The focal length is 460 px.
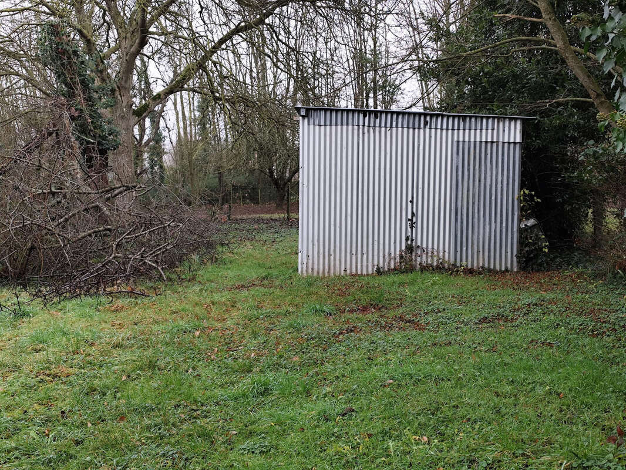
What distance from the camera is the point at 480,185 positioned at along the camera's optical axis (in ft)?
29.6

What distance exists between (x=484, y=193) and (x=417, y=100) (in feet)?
7.35

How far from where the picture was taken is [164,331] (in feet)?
18.0

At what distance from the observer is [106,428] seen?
3.36m

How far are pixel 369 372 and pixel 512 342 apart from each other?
1641 millimetres

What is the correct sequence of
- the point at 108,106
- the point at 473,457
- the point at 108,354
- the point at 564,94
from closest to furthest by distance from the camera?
the point at 473,457
the point at 108,354
the point at 564,94
the point at 108,106

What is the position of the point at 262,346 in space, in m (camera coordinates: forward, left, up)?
(5.02, 0.55, -1.21)

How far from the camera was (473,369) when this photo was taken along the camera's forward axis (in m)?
4.08

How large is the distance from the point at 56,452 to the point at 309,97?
8.74 meters

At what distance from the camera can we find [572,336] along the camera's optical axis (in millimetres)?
4742

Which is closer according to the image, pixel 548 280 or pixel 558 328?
pixel 558 328

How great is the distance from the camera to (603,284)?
23.3 ft

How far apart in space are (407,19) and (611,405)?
26.1 ft

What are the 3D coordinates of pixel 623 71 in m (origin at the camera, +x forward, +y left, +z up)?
(2.58, -1.74, 0.91)

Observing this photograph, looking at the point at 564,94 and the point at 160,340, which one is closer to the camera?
the point at 160,340

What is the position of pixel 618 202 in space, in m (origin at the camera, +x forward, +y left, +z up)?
(7.27, -4.81, 0.50)

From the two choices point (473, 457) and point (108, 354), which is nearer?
point (473, 457)

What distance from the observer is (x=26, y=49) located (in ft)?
36.7

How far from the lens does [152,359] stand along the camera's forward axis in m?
4.63

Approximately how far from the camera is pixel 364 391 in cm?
378

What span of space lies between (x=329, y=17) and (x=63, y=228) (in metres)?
6.74

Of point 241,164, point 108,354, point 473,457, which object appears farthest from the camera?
point 241,164

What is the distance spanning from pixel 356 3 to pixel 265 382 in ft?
26.3
